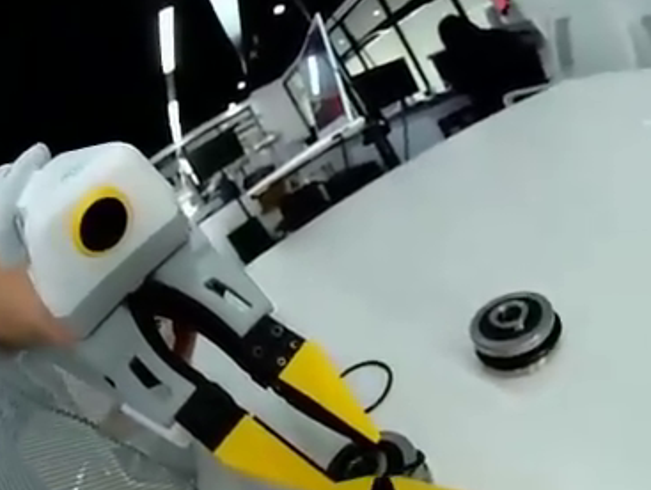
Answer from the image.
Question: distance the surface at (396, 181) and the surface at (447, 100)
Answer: Roughly 1.697 metres.

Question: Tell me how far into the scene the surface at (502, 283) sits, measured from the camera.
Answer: Roughly 0.213 metres.

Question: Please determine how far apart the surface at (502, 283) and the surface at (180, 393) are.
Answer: Roughly 0.190 metres.

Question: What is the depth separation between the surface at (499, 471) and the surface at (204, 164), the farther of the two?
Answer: Roughly 3.465 metres.

